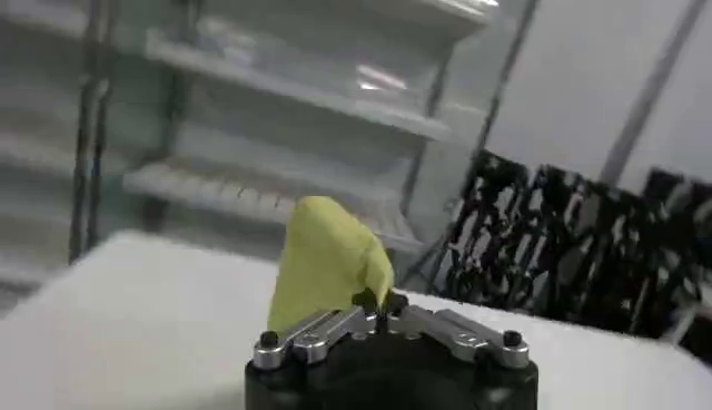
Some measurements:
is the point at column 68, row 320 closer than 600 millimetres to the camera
yes
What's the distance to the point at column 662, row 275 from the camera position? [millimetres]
approx. 1467 millimetres
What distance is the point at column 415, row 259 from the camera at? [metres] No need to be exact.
approx. 1.23 metres
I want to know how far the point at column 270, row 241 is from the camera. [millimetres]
approx. 1493 millimetres
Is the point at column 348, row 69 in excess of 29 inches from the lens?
yes
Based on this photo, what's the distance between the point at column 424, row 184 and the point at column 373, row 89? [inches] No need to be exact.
approx. 17 inches
